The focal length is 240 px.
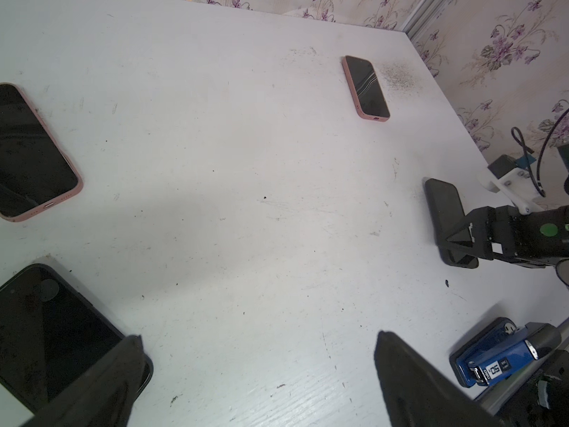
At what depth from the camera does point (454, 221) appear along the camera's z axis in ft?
1.506

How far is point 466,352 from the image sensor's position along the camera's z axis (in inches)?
14.37

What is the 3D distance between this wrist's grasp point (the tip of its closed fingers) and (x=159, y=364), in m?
0.193

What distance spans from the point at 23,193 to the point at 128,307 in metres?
0.151

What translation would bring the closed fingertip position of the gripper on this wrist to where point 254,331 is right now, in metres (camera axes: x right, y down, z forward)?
(-0.025, 0.075, 0.173)

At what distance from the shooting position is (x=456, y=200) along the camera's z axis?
48.3 cm

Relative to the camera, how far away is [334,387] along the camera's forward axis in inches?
11.15

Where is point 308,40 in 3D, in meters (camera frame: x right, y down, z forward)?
(0.048, -0.347, 0.516)

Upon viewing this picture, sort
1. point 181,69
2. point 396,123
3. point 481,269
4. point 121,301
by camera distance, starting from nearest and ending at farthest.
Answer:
point 121,301
point 181,69
point 481,269
point 396,123

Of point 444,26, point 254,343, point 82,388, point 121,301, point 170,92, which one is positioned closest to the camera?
point 82,388

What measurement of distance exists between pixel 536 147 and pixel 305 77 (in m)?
0.557

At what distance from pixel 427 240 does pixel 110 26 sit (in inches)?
23.62

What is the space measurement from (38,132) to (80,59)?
0.130 m

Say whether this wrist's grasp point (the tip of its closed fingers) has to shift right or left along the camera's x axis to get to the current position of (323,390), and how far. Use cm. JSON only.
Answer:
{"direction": "right", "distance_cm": 5.2}

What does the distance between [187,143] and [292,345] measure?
0.276 m

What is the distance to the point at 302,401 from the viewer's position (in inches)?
10.42

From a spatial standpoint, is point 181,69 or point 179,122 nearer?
point 179,122

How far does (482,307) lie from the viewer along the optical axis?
0.422 m

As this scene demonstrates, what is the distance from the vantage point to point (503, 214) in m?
0.360

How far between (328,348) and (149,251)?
0.234m

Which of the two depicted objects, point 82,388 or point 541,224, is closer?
point 82,388

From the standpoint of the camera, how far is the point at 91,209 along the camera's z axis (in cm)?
24.5

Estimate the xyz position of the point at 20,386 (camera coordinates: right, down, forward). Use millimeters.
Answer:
(-215, 132, 176)

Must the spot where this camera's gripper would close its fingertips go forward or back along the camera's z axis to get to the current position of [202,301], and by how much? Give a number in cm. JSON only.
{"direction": "forward", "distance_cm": 16.2}

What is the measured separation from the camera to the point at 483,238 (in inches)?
14.54

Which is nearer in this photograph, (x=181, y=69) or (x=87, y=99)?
(x=87, y=99)

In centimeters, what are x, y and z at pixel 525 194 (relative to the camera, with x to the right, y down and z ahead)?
(34.6, -2.7, 38.3)
